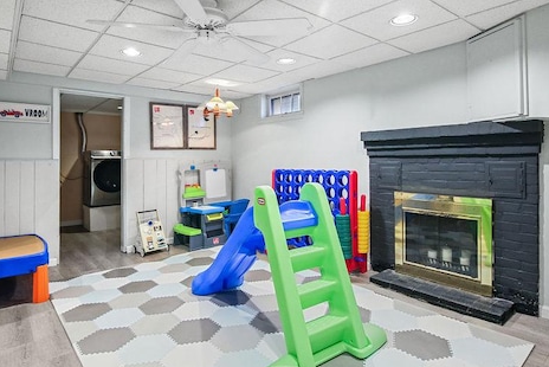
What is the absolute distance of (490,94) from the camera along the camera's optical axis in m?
3.00

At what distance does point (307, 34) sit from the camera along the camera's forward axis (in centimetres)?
316

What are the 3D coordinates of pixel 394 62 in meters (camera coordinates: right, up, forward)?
(1.43, 1.45, 4.00)

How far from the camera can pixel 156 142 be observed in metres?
5.64

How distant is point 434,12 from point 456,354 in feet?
8.62

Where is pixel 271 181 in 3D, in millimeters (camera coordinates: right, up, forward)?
(-49, 36, 5759)

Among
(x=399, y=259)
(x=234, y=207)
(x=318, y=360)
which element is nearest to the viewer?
(x=318, y=360)

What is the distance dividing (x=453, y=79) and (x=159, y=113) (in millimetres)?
4349

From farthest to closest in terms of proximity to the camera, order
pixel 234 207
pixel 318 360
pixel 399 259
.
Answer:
1. pixel 234 207
2. pixel 399 259
3. pixel 318 360

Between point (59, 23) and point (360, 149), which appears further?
point (360, 149)

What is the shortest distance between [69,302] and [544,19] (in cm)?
495

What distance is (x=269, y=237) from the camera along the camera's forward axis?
241 cm

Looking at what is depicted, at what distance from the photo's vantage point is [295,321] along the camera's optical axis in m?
2.23

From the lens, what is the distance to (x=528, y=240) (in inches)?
120

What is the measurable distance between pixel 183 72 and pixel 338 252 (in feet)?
10.6

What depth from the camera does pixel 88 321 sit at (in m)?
3.07

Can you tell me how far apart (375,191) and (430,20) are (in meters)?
2.02

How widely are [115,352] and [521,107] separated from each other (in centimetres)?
375

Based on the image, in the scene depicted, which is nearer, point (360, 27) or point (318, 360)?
point (318, 360)

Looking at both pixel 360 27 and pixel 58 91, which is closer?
pixel 360 27

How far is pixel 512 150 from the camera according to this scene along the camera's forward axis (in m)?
3.06

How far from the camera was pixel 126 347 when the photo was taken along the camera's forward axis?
8.63 feet

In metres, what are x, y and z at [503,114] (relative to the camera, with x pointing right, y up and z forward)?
(1.98, 0.60, 2.89)
